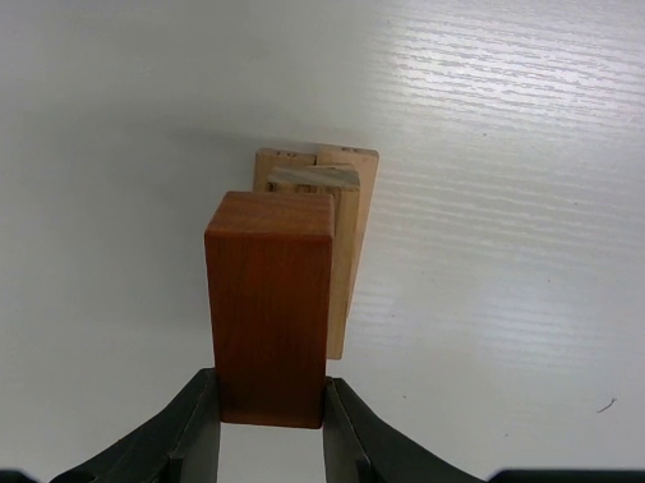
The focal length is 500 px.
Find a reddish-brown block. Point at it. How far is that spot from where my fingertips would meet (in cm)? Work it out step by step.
Where the fingertips would meet: pixel (269, 386), depth ≈ 14.9 cm
Reddish-brown block: pixel (267, 242), depth ≈ 11.5 cm
Forward = object depth - fingertip depth = 11.5 - 14.9 = -3.4 cm
Right of the fingertips ≈ 0.0 cm
Down from the fingertips ≈ -3.8 cm
Total distance = √(forward² + right² + down²) = √((-3.4)² + 0.0² + (-3.8)²) = 5.1 cm
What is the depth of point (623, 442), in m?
0.263
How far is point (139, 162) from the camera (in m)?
0.226
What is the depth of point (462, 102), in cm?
19.9
